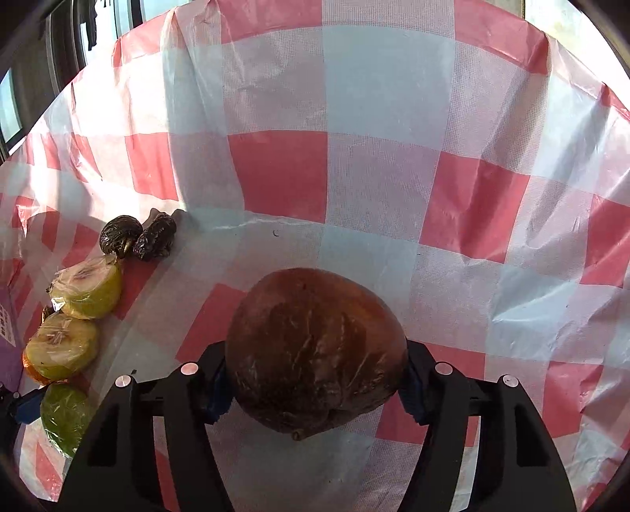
<question>Where along the depth axis is the spot at pixel column 437, row 105, counting from the camera?</question>
<answer>~82mm</answer>
<question>How much distance separates the camera from the large wrinkled brown fruit at column 315, row 351?</question>
<answer>~59mm</answer>
<question>Estimate the camera's range to the red-and-white checked plastic cloth at column 374, row 189.</question>
<answer>~123mm</answer>
<question>Which one is farther, camera-wise: the spot at pixel column 418, row 212 or the spot at pixel column 442, row 73?</question>
<answer>the spot at pixel column 418, row 212</answer>
<question>Could you tell me how far apart the large wrinkled brown fruit at column 315, row 351 and the red-and-white checked plastic cloth at column 374, row 189 really are?</question>
<answer>~94mm</answer>
